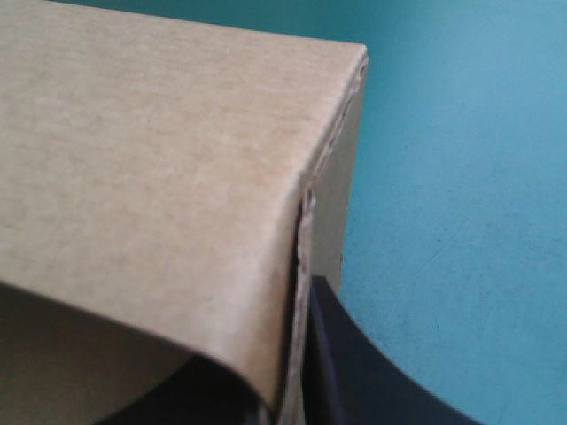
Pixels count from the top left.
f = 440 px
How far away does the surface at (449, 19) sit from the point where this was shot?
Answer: 36.8 centimeters
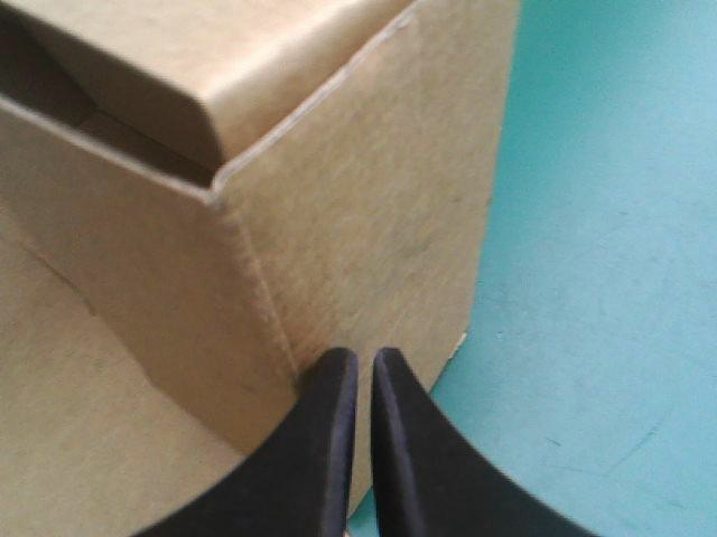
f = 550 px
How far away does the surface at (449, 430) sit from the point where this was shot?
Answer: 8.6 centimeters
